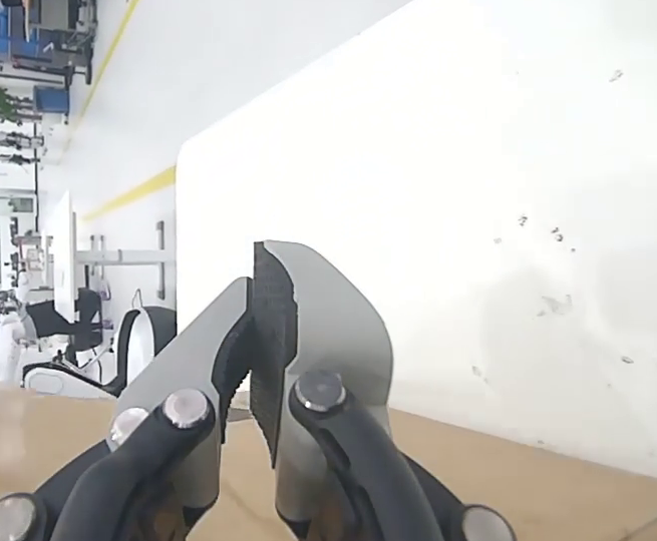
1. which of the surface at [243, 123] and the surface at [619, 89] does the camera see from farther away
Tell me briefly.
The more distant is the surface at [243, 123].
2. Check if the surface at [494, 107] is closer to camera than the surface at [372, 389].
No.
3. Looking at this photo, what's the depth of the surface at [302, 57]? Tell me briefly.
156.4 centimeters from the camera.
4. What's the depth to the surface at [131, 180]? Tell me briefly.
Depth: 350.0 centimeters.
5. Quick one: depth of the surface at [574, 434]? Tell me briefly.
Roughly 24.0 centimeters.
